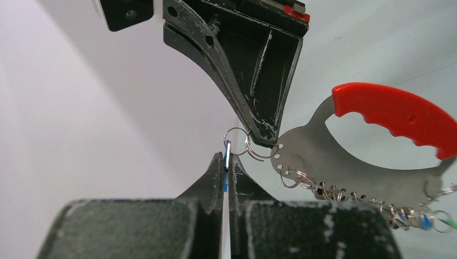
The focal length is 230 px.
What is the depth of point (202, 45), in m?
0.166
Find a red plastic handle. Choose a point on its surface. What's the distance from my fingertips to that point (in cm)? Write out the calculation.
Where the fingertips would meet: at (227, 159), depth: about 14.9 cm
Red plastic handle: at (390, 108), depth: about 15.4 cm
Ahead = object depth - fingertip depth = 15.4 - 14.9 = 0.5 cm
Right of the fingertips: about 10.9 cm
Down from the fingertips: about -3.3 cm
Distance = sqrt(ahead^2 + right^2 + down^2) = sqrt(0.5^2 + 10.9^2 + (-3.3)^2) = 11.4 cm
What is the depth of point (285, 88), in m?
0.165
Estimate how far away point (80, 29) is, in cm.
67.9
